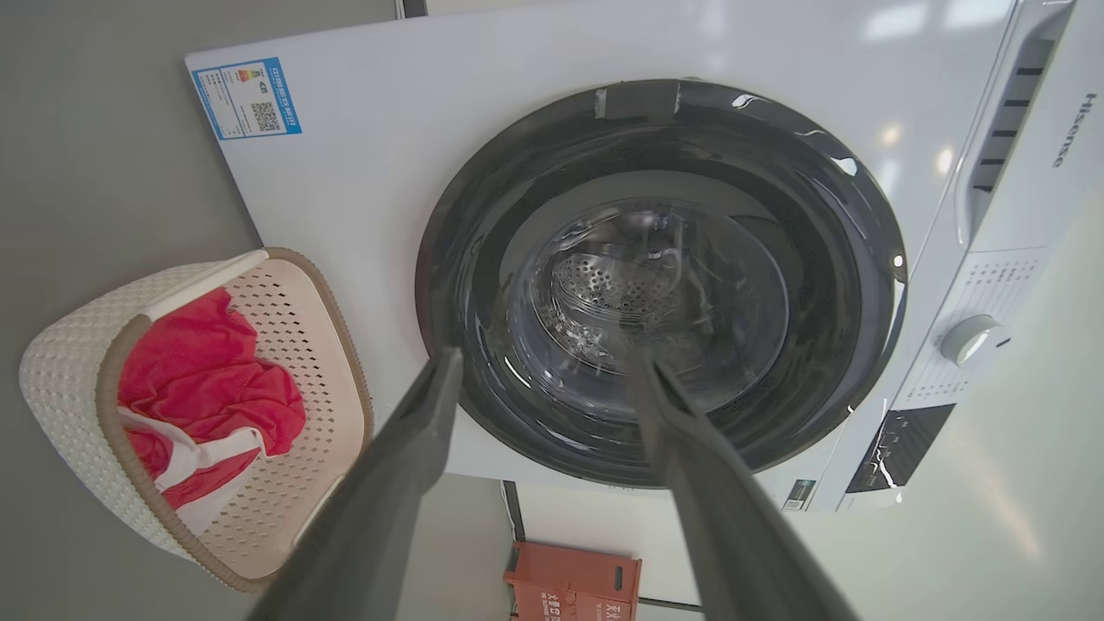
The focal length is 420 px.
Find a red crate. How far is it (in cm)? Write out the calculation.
Position in the image: (573, 582)
Edge pixels: (505, 581), (638, 581)
Span in pixels = 638 - 505 = 133 px
True span: about 44.5 cm
Depth = focal length * true span / span in pixels = 420 * 44.5 / 133 = 140.5 cm
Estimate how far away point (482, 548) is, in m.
1.25
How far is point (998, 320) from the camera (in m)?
0.38
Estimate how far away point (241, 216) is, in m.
0.48
